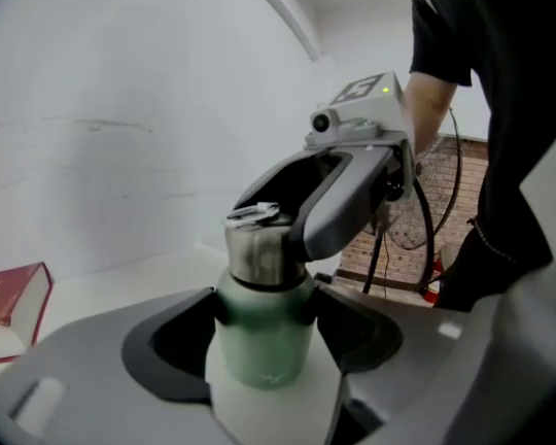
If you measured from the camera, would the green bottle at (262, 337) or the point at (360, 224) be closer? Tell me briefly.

Closer: the point at (360, 224)

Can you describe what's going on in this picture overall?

A green bottle with a metallic top is held between gripper jaws, and a second gripper with a small camera on it reaches in at the top. A person in dark clothing stands on the right, with a fan and a brick wall behind. A plain white wall fills much of the left side, with part of a red and white object at the edge.

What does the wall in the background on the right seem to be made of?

It seems to be made of brick.

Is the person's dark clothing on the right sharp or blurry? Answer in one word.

Blurry

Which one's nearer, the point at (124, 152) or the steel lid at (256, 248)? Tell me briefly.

The steel lid at (256, 248), I think.

